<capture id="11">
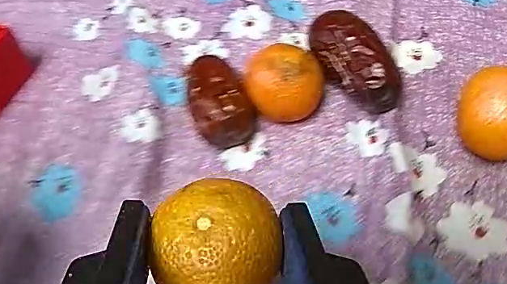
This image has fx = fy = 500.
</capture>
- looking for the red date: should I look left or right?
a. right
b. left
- a
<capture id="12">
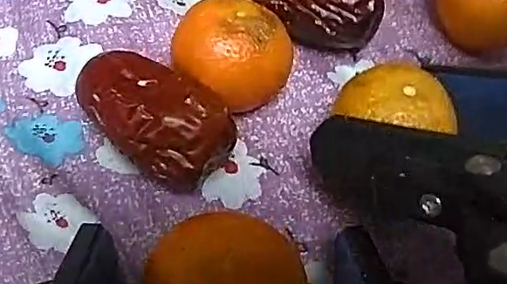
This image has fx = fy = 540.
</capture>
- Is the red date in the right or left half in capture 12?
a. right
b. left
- b
